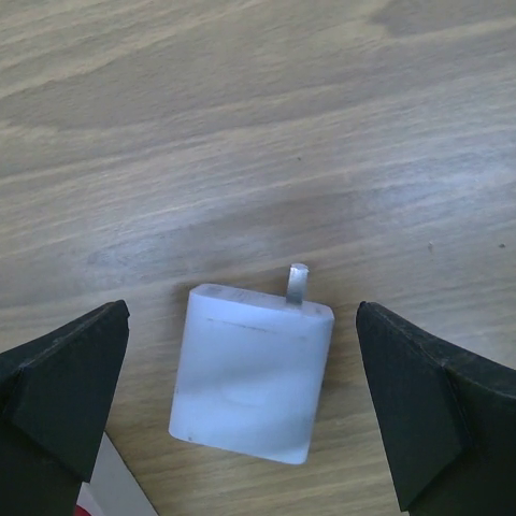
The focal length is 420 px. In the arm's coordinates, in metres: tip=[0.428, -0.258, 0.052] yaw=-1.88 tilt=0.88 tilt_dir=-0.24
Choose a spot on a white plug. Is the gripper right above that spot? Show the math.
White plug: at (254, 346)
Going straight down, the gripper lands at: (242, 309)
Error right in the picture ≈ 0.004 m
Error up in the picture ≈ -0.013 m
Picture right, in the arm's axes = (cos(yaw), sin(yaw)) = (cos(-1.88), sin(-1.88)) = (-0.304, -0.953)
Picture up, in the arm's axes = (-sin(yaw), cos(yaw)) = (0.953, -0.304)
Move = error right * picture right + error up * picture up = 0.004 * (-0.304, -0.953) + (-0.013) * (0.953, -0.304) = (-0.014, 0.000) m
Goal = tip + move = (0.428, -0.258) + (-0.014, 0.000) = (0.414, -0.258) m
Length of the move = sqrt((-0.014)^2 + 0.000^2) = 0.014 m
Lined up (within 0.02 m)? 0.014 < 0.02, so yes
